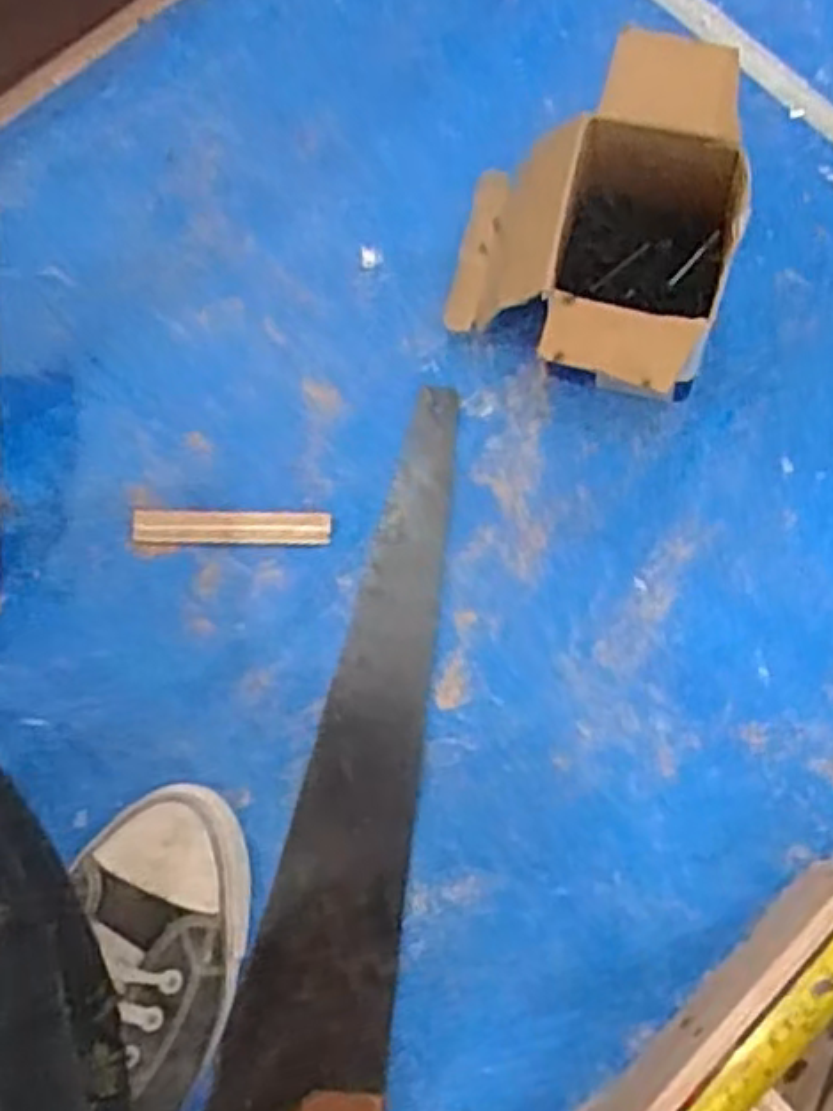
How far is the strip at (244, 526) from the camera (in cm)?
66.3
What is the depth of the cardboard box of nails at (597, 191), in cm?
64.2
